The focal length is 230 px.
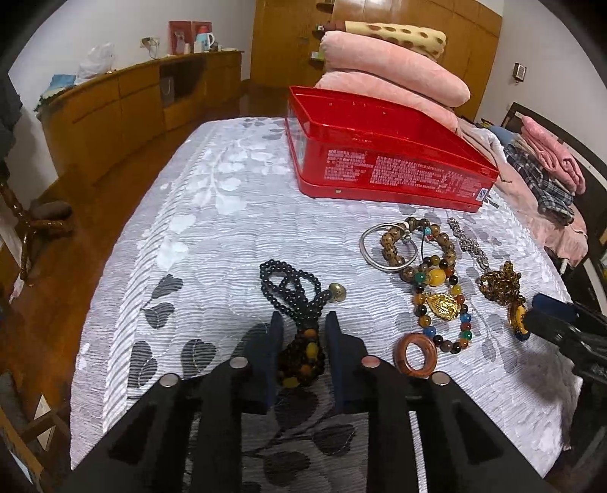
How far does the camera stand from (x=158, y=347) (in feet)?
0.333

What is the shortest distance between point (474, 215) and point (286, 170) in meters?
0.241

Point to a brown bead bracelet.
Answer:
[391,243]

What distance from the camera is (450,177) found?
19.6cm

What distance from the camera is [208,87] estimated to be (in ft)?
5.178

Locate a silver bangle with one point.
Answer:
[370,247]

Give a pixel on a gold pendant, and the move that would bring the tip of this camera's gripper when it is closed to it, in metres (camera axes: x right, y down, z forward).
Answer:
(442,305), offset (0.096, -0.002, 0.008)

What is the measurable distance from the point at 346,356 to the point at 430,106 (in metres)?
1.035

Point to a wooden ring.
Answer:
[415,355]

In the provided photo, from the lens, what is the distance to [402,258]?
15.8 cm

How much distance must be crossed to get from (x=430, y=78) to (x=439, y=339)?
978 millimetres

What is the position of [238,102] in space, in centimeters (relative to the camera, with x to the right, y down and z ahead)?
(-70.0, -165.3, 201.1)

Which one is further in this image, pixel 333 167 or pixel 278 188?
pixel 278 188

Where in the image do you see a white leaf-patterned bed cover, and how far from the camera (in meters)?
[213, 235], 0.158 meters

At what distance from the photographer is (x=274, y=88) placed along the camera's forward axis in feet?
9.237

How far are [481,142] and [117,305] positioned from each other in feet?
3.904

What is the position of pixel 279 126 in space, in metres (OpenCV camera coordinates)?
(-0.039, -0.206, 0.322)

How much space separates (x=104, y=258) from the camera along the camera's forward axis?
0.669 meters

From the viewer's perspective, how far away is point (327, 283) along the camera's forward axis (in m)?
0.145

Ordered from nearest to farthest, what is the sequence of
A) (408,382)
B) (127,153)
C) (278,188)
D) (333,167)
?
(408,382), (333,167), (278,188), (127,153)

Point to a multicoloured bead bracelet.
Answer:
(461, 334)

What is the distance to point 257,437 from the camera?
82 millimetres

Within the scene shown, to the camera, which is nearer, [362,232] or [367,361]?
[367,361]
